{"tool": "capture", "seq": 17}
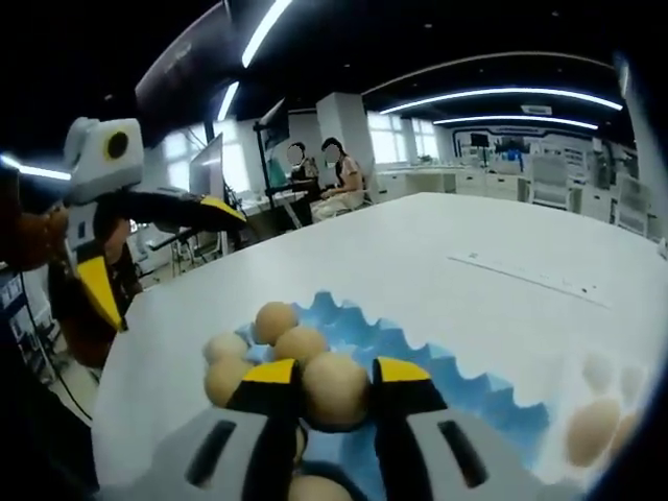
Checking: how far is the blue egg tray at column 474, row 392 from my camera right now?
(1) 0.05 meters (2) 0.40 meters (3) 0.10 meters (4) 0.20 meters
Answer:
(3) 0.10 meters
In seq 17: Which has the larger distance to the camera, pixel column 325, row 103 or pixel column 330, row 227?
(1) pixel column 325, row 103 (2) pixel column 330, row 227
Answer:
(1) pixel column 325, row 103
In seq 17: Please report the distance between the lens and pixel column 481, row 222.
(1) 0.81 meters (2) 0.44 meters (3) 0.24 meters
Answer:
(2) 0.44 meters
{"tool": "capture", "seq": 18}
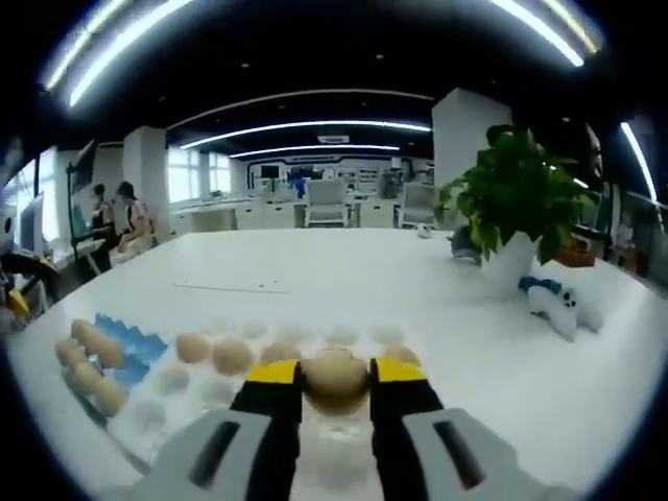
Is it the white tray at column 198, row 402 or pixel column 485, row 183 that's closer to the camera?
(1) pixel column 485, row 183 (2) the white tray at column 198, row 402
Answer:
(2) the white tray at column 198, row 402
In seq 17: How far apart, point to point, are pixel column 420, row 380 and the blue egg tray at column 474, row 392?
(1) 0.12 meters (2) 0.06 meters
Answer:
(2) 0.06 meters
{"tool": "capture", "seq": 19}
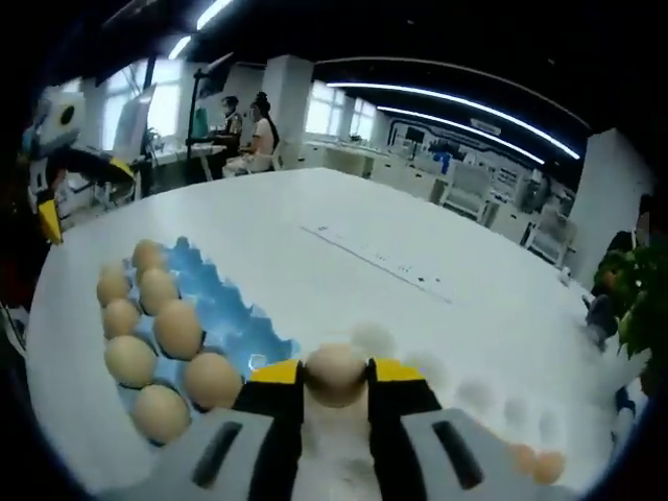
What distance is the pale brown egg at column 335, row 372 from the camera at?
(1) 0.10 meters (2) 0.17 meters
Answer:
(1) 0.10 meters
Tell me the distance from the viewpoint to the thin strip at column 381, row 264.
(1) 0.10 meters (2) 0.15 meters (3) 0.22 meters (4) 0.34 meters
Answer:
(4) 0.34 meters
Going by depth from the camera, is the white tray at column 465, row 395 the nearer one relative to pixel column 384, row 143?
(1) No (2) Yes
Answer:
(2) Yes
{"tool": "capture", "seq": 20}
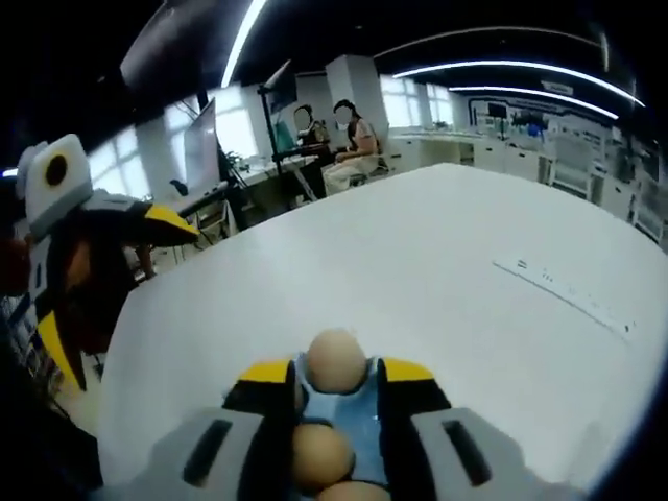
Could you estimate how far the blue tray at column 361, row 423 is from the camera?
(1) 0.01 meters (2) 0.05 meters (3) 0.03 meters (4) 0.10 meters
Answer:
(4) 0.10 meters
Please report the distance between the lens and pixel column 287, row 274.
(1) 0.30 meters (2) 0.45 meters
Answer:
(1) 0.30 meters
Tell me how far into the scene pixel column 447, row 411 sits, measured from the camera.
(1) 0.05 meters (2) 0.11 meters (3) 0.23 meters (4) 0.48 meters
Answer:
(1) 0.05 meters
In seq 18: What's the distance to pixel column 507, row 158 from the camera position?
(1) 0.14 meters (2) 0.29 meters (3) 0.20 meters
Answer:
(2) 0.29 meters
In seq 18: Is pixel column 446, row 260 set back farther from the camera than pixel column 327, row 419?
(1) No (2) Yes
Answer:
(2) Yes
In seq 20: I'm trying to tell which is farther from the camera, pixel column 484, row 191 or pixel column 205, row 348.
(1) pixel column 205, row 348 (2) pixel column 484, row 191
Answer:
(2) pixel column 484, row 191
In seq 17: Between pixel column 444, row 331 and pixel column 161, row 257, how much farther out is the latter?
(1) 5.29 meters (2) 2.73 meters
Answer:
(2) 2.73 meters
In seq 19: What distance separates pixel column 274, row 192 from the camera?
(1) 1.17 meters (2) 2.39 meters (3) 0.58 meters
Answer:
(3) 0.58 meters
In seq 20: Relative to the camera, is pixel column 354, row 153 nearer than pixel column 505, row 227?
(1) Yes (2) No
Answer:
(2) No
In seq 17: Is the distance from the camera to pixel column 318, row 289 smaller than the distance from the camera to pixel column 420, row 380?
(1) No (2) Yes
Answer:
(1) No
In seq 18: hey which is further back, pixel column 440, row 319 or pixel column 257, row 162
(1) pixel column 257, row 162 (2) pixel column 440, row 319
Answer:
(1) pixel column 257, row 162
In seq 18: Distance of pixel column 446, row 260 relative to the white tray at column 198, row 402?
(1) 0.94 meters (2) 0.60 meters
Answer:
(2) 0.60 meters
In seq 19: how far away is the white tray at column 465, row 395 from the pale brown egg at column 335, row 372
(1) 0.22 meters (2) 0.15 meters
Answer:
(2) 0.15 meters
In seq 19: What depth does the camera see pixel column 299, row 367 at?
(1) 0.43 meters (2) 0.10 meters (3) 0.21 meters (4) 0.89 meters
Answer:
(2) 0.10 meters
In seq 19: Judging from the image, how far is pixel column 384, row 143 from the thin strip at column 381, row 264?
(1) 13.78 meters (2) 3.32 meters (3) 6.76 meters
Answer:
(3) 6.76 meters
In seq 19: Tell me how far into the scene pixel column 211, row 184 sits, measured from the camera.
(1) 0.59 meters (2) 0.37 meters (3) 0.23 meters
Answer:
(1) 0.59 meters
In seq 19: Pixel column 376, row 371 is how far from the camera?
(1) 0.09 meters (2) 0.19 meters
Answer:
(1) 0.09 meters
